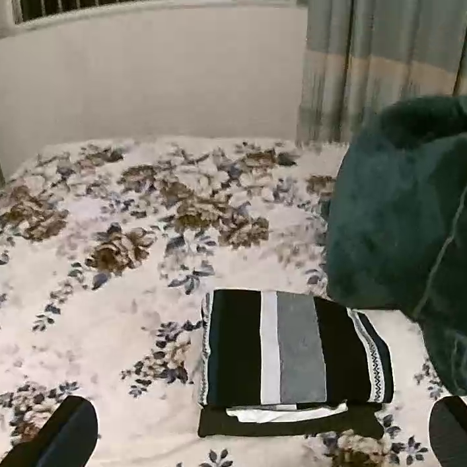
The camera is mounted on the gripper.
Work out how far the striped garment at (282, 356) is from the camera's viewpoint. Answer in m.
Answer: It's 0.622 m away.
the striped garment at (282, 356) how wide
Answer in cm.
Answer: I'd put it at 30.1 cm.
